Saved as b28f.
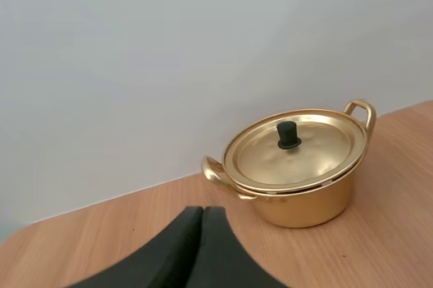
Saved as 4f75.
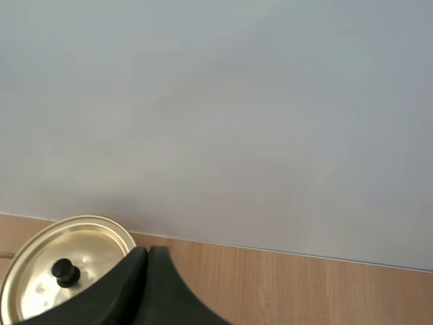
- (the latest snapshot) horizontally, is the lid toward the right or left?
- left
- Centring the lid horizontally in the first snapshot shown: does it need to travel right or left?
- left
